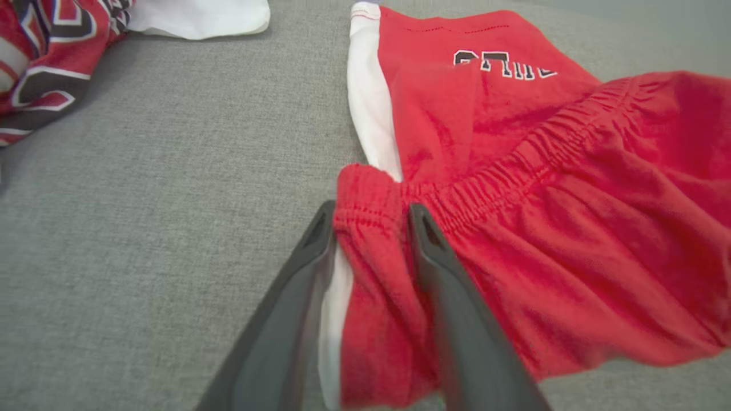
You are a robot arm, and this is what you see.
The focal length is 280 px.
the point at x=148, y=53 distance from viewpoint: 0.160 metres
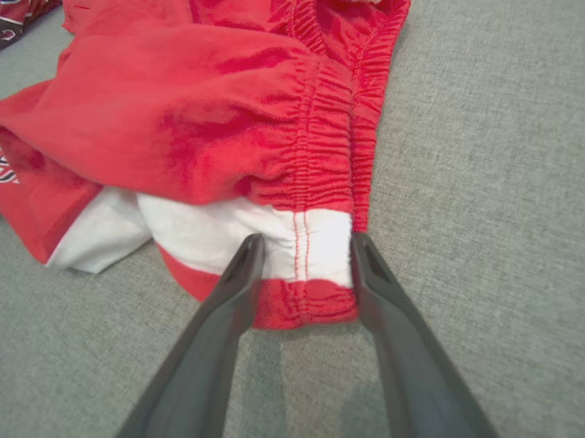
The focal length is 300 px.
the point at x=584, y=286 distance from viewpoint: 0.087 metres
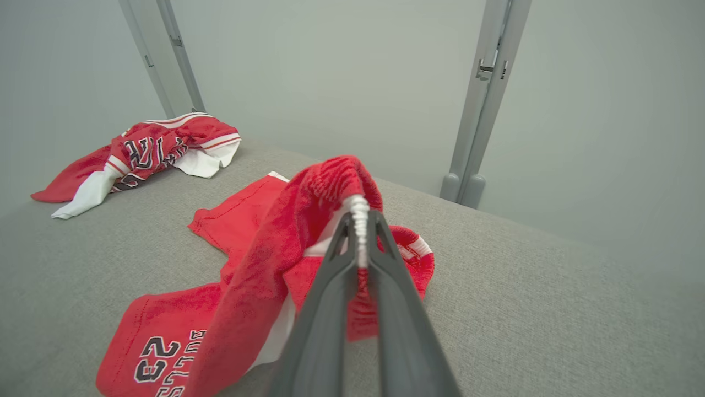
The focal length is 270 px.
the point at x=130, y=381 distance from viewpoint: 0.193 metres
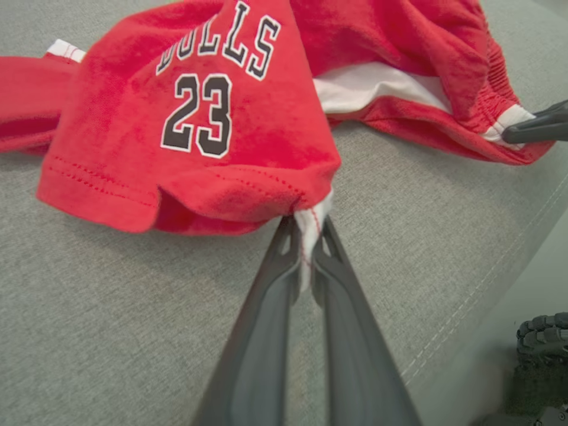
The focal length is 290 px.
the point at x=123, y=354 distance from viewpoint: 0.110 metres
